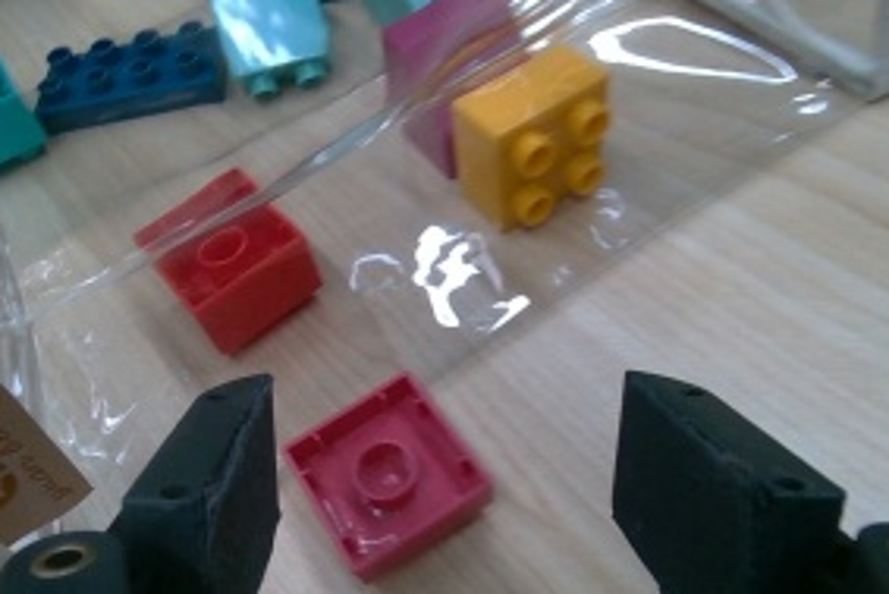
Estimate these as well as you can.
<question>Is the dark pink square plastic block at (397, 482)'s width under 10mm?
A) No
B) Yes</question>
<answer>A</answer>
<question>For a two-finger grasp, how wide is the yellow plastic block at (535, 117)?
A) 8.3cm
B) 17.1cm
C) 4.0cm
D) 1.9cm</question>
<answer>C</answer>
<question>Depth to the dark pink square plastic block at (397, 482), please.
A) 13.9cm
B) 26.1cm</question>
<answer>A</answer>
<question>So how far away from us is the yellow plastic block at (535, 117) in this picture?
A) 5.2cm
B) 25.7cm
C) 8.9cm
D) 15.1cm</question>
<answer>D</answer>
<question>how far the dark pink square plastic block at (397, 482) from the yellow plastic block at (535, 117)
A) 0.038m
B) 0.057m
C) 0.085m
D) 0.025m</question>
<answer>C</answer>
